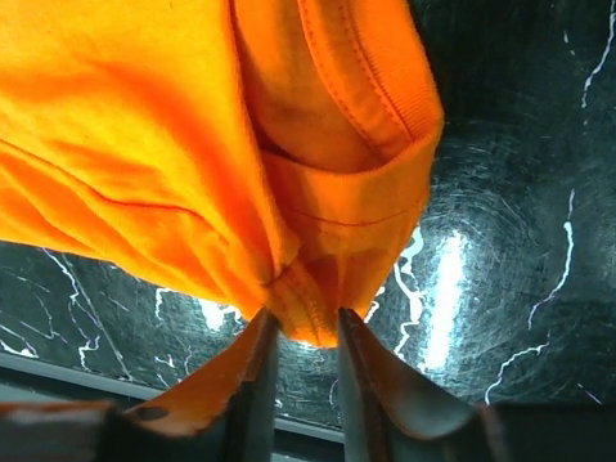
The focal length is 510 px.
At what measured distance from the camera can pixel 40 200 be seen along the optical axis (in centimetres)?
15.4

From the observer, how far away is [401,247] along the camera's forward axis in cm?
13.8

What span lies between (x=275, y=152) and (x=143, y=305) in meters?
0.121

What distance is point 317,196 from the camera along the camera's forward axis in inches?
4.90

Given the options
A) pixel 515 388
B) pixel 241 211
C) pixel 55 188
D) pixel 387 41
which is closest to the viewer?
pixel 387 41

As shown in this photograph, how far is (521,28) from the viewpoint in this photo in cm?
10.4

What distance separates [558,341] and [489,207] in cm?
5.8

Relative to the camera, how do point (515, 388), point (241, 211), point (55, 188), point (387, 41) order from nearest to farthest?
1. point (387, 41)
2. point (241, 211)
3. point (55, 188)
4. point (515, 388)

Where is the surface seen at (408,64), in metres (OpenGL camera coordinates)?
(0.021, 0.035, -0.108)

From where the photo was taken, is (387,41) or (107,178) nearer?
(387,41)

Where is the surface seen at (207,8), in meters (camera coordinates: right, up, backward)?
(-0.021, 0.046, -0.107)

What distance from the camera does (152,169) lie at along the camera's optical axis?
136 millimetres

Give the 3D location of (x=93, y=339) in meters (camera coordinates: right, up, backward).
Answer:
(-0.106, -0.053, -0.247)

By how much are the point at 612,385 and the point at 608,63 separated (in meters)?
0.114

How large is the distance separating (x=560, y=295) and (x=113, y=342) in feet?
0.651

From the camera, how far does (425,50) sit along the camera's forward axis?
11.3 centimetres

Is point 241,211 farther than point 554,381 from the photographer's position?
No

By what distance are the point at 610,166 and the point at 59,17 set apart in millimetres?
134

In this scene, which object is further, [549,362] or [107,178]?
[549,362]

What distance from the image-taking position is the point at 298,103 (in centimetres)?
11.5

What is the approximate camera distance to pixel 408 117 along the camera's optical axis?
11.4 centimetres

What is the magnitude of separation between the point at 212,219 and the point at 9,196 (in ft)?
0.249

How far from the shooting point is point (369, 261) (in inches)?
5.35
